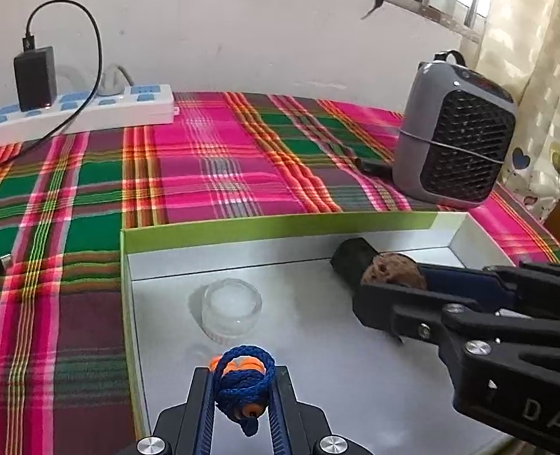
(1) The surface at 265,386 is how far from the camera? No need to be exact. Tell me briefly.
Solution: About 10cm.
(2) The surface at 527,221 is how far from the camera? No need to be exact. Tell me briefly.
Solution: About 37cm.
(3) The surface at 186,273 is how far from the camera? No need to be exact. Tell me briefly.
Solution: About 18cm.
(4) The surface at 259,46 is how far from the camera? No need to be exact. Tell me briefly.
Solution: About 50cm.
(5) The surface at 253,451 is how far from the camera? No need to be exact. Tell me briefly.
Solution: About 12cm.
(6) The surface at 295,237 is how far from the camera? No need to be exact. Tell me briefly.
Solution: About 20cm.
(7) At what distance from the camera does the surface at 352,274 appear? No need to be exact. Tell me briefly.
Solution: Depth: 20cm.
